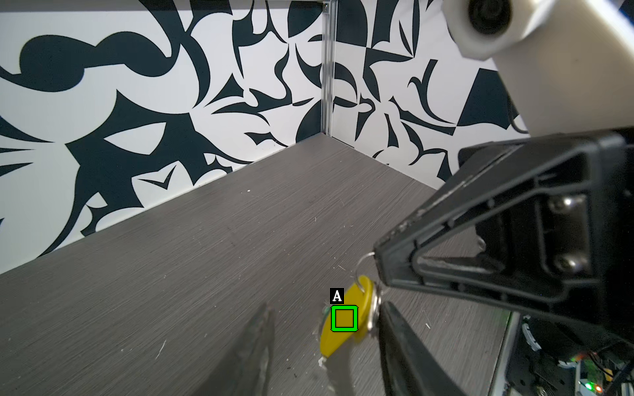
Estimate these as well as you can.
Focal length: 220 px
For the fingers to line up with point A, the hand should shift 9 millimeters to the right.
